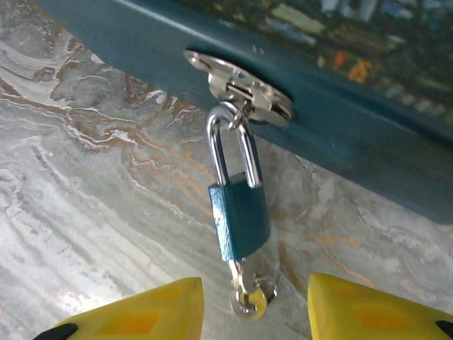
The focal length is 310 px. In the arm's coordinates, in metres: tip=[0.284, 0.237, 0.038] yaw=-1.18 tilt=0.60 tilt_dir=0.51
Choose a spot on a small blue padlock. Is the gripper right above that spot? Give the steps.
Small blue padlock: pixel (237, 197)
Going straight down, the gripper lands at: (260, 277)
Offset right in the picture ≈ -0.005 m
Offset up in the picture ≈ 0.029 m
Picture right, in the arm's axes = (cos(yaw), sin(yaw)) = (cos(-1.18), sin(-1.18)) = (0.381, -0.925)
Picture up, in the arm's axes = (-sin(yaw), cos(yaw)) = (0.925, 0.381)
Move = offset right * picture right + offset up * picture up = -0.005 * (0.381, -0.925) + 0.029 * (0.925, 0.381) = (0.025, 0.016) m
New position = tip + move = (0.284, 0.237) + (0.025, 0.016) = (0.309, 0.253) m
Length of the move = sqrt(0.025^2 + 0.016^2) = 0.030 m
Lined up (within 0.02 m)? 0.030 >= 0.02, so no
